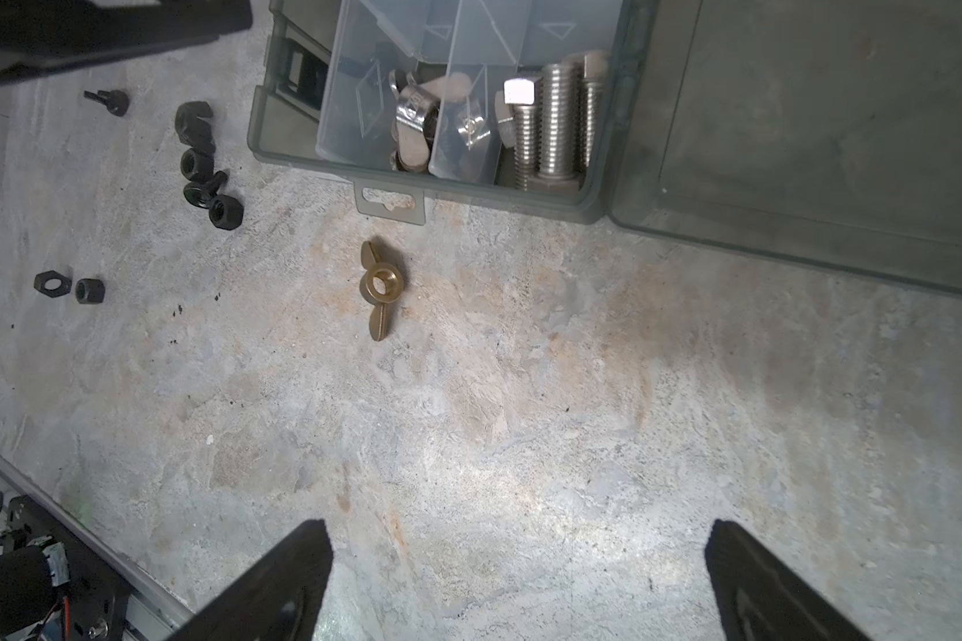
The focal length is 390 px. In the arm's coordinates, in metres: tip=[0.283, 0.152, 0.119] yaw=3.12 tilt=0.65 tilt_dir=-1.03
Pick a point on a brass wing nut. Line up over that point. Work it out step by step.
Brass wing nut: pixel (377, 288)
Going straight down, the gripper lands at: (595, 438)
Gap right in the image ≈ -0.132 m
Gap up in the image ≈ 0.078 m
Image right, in the arm's axes = (cos(yaw), sin(yaw)) = (cos(3.12), sin(3.12)) = (-1.000, 0.022)
Image up, in the arm's axes = (-sin(yaw), cos(yaw)) = (-0.022, -1.000)
Move = gap right × image right + gap up × image up = -0.132 × (-1.000, 0.022) + 0.078 × (-0.022, -1.000) = (0.130, -0.081) m
New position = tip + move = (0.283, 0.152) + (0.130, -0.081) = (0.413, 0.071) m
Length of the move = √(0.130² + (-0.081)²) = 0.153 m
Lined up before the move (within 0.02 m)? 0.153 ≥ 0.02, so no
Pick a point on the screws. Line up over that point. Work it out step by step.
Screws: pixel (551, 123)
Going straight down, the gripper lands at: (595, 438)
Gap right in the image ≈ -0.007 m
Gap up in the image ≈ 0.132 m
Image right, in the arm's axes = (cos(yaw), sin(yaw)) = (cos(3.12), sin(3.12)) = (-1.000, 0.022)
Image up, in the arm's axes = (-sin(yaw), cos(yaw)) = (-0.022, -1.000)
Move = gap right × image right + gap up × image up = -0.007 × (-1.000, 0.022) + 0.132 × (-0.022, -1.000) = (0.004, -0.132) m
New position = tip + move = (0.283, 0.152) + (0.004, -0.132) = (0.287, 0.020) m
Length of the move = √(0.004² + (-0.132)²) = 0.132 m
Lined up before the move (within 0.02 m)? 0.132 ≥ 0.02, so no
